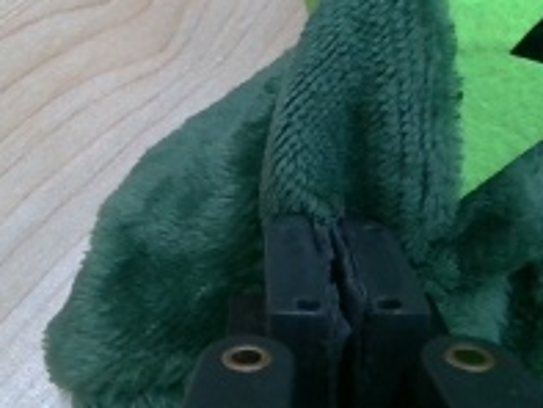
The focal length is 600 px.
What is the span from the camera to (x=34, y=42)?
0.179 meters

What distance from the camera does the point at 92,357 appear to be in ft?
0.295

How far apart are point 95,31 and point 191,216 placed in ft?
0.367

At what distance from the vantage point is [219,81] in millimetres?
188

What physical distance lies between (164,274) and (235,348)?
0.083 ft

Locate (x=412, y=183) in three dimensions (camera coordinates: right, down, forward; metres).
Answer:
(0.022, -0.003, 0.093)

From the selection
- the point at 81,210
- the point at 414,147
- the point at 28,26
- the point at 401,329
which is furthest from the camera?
the point at 28,26

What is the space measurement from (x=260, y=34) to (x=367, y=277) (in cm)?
13.8

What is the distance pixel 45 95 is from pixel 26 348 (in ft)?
0.241

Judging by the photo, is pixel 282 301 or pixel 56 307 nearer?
pixel 282 301

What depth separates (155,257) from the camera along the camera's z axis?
97 mm

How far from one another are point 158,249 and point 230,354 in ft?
0.104

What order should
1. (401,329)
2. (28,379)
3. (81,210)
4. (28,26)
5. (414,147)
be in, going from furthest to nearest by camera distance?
(28,26), (81,210), (28,379), (414,147), (401,329)

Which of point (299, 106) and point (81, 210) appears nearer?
point (299, 106)

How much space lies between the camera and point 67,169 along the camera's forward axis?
164 millimetres

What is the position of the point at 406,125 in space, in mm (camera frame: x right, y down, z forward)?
(22, -13, 100)

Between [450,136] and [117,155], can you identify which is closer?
[450,136]

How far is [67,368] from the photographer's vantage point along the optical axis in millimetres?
98

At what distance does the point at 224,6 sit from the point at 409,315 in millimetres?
154

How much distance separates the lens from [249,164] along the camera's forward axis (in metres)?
0.105

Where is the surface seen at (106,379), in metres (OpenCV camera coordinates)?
(-0.024, 0.026, 0.087)

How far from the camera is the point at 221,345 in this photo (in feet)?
0.238

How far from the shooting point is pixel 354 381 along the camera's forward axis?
7.9 centimetres
